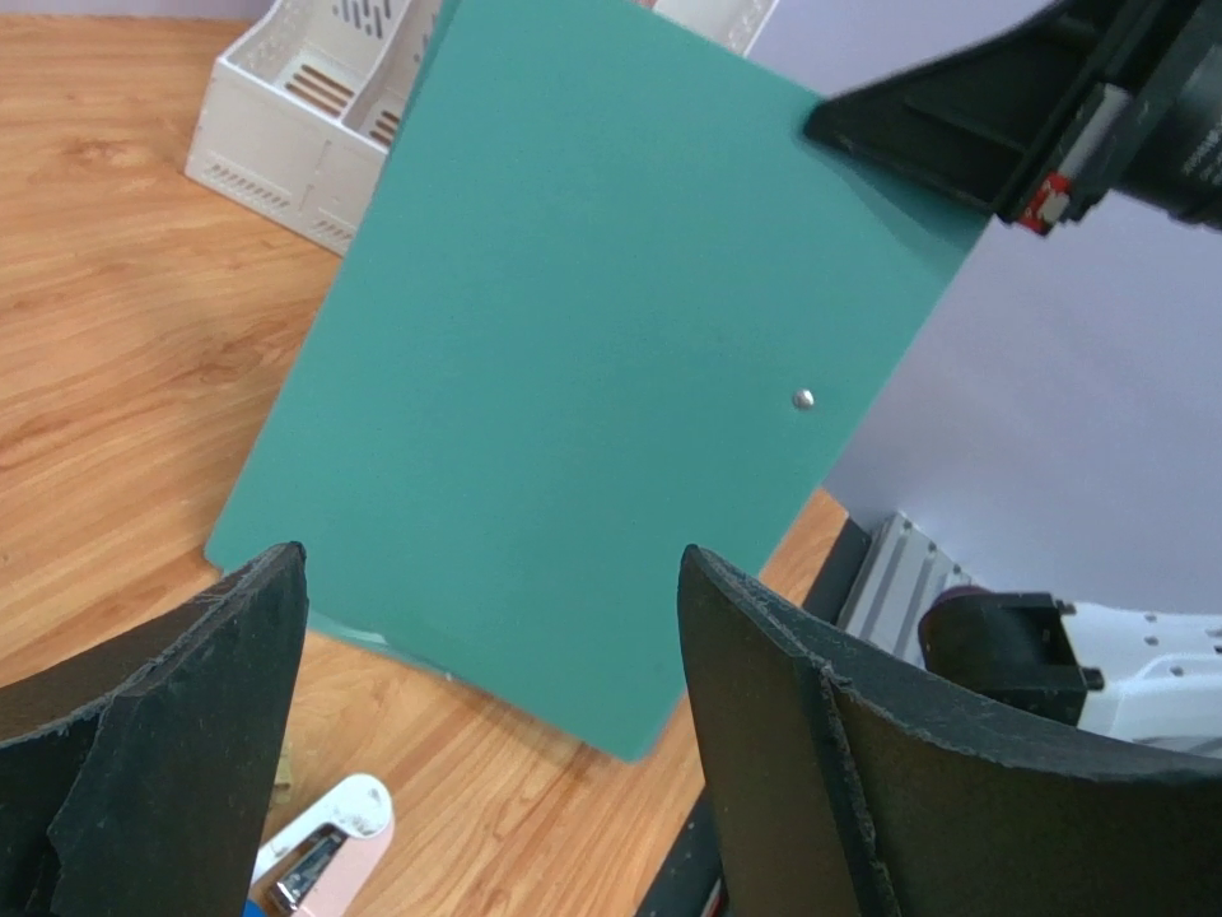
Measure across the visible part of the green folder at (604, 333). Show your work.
Actual size ≈ 30.1 cm
Opposite edges: (434, 668), (743, 60)
Apparent size = √((743 - 434)² + (668 - 60)²) = 682 px
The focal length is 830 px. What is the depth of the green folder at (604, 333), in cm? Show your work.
Distance = focal length · actual size / apparent size = 830 · 30.1 / 682 = 36.6 cm
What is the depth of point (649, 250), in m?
0.346
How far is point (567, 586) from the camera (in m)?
0.389
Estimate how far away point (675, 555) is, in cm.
37.9
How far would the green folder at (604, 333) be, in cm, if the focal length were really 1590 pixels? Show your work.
Distance = focal length · actual size / apparent size = 1590 · 30.1 / 682 = 70.2 cm
